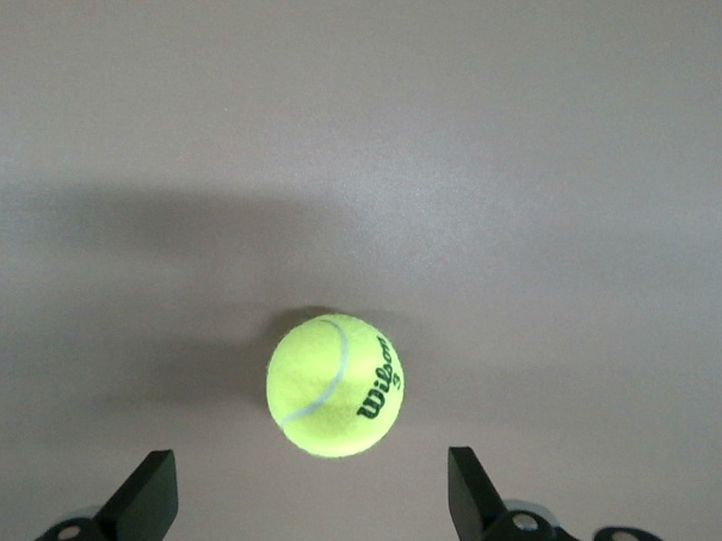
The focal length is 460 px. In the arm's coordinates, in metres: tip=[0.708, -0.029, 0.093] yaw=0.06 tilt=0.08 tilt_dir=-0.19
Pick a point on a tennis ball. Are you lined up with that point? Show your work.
Tennis ball: at (335, 375)
Spot straight below the gripper: (310, 409)
Offset right in the picture ≈ 0.012 m
Offset up in the picture ≈ 0.015 m
Picture right, in the arm's axes = (cos(yaw), sin(yaw)) = (cos(0.06), sin(0.06)) = (0.998, 0.060)
Picture up, in the arm's axes = (-sin(yaw), cos(yaw)) = (-0.060, 0.998)
Move = offset right × picture right + offset up × picture up = 0.012 × (0.998, 0.060) + 0.015 × (-0.060, 0.998) = (0.011, 0.016) m
Goal = tip + move = (0.708, -0.029) + (0.011, 0.016) = (0.719, -0.013) m
Length of the move = √(0.011² + 0.016²) = 0.019 m
Lined up (within 0.02 m)? 0.019 < 0.02, so yes
